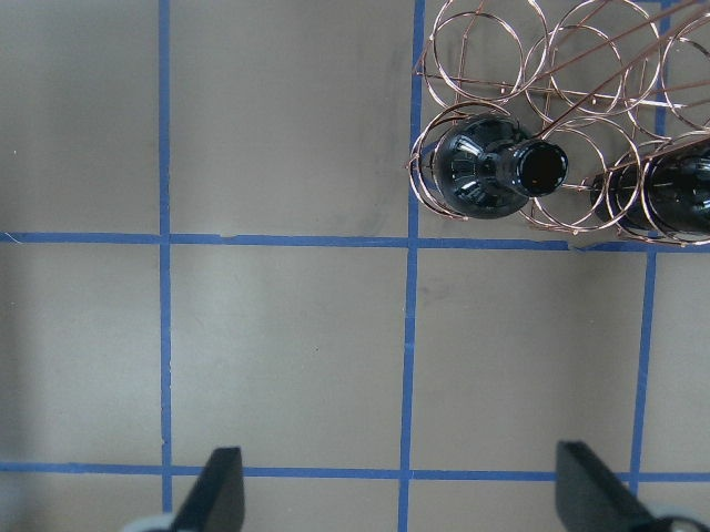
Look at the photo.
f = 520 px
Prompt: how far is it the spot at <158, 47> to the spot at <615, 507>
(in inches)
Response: approximately 20.6 in

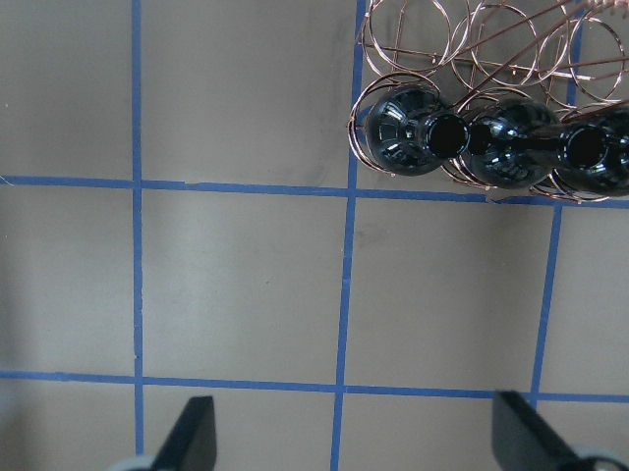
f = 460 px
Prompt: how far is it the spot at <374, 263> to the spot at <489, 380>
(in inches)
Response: approximately 8.0 in

